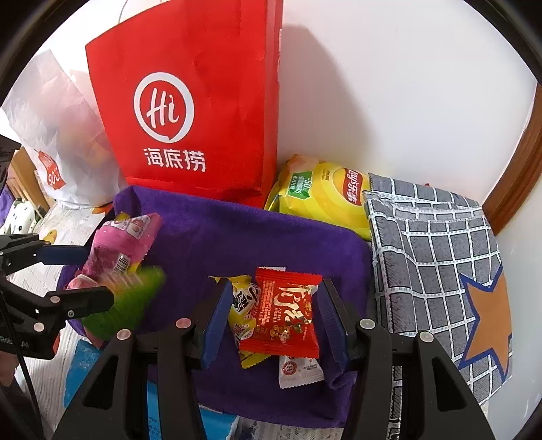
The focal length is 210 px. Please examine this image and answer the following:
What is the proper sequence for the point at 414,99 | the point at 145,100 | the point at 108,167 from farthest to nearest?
the point at 108,167
the point at 414,99
the point at 145,100

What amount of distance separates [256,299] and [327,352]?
3.15 inches

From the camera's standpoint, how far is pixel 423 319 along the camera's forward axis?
0.536 feet

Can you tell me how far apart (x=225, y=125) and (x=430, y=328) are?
0.966ft

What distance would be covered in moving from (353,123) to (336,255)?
0.19 meters

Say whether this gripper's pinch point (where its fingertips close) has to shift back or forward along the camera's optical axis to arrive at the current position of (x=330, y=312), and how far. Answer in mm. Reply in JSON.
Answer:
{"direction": "back", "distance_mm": 39}

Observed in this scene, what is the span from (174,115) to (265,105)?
96 millimetres

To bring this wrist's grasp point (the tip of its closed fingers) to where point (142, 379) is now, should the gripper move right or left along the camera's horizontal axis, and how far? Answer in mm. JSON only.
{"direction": "left", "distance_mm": 52}

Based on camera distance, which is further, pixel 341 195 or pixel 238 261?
pixel 341 195

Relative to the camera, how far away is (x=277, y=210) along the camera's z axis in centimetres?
25.9

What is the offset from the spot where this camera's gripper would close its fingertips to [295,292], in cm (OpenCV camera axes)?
(1.4, 1.0, 2.4)

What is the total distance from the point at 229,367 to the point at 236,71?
0.833ft

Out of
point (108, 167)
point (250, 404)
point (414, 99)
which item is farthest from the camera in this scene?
point (108, 167)

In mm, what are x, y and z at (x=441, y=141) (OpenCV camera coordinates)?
(265, -142, 232)

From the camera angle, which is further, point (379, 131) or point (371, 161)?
point (371, 161)

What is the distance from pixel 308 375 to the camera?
14.6 cm

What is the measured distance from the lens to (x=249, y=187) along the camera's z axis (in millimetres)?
229

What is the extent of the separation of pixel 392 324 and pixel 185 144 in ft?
0.88

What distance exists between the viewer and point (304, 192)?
0.25 m

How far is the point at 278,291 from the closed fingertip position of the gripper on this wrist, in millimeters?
26

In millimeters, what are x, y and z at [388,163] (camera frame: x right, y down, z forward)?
(183, -108, 291)

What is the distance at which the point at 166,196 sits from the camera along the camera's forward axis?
254 millimetres

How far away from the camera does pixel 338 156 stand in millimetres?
299

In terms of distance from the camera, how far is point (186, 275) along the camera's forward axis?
0.708 ft

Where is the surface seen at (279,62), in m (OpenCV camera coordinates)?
(0.006, -0.217, 0.205)

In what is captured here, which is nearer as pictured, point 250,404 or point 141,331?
point 250,404

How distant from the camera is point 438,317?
0.17 metres
